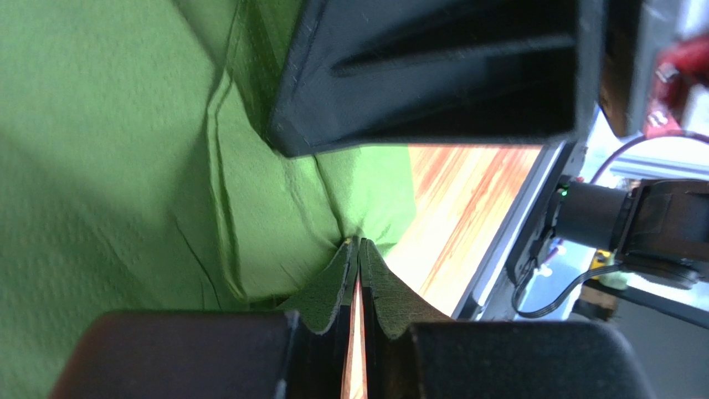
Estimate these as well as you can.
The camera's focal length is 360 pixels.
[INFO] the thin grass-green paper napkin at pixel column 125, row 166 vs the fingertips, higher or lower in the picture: higher
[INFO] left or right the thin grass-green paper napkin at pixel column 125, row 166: left
